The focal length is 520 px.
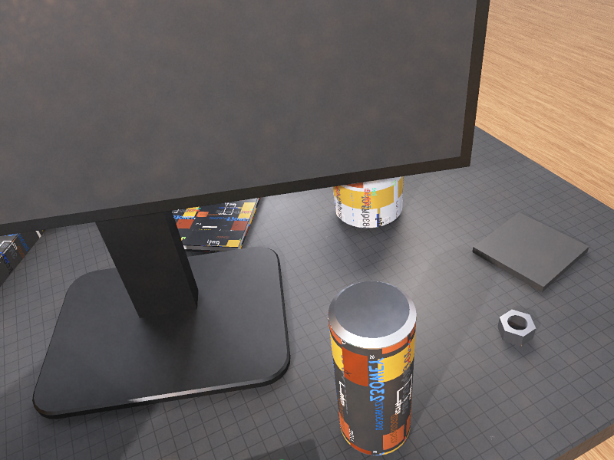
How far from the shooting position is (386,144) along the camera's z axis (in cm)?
39.3

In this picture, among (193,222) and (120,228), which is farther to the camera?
(193,222)

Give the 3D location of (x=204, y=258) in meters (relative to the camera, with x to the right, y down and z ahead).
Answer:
(-0.108, 0.030, 0.550)

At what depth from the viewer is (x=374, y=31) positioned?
338 mm

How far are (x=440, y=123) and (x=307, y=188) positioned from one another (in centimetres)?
11.2

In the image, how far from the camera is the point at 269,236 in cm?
58.3

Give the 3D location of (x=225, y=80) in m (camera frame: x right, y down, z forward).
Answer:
(-0.054, -0.100, 0.347)

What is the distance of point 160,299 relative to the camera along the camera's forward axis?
0.482 metres

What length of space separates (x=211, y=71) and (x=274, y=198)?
0.303m

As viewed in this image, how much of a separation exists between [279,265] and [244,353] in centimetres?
11.2

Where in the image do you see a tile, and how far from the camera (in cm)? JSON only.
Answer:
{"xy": [530, 251], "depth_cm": 51.5}

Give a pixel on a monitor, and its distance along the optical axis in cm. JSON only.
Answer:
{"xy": [203, 136], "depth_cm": 37.1}

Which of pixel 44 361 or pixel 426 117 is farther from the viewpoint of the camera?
pixel 44 361

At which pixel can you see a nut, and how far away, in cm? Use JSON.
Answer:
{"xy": [518, 321], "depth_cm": 45.3}

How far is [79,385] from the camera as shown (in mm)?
443

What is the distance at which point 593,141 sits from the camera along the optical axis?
69.46 inches

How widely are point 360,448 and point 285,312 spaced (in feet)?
0.484

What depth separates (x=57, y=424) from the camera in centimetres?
42.7

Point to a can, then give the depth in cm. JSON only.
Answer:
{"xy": [373, 364], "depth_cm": 30.7}

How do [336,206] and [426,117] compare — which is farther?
[336,206]

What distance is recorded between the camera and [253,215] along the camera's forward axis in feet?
2.016
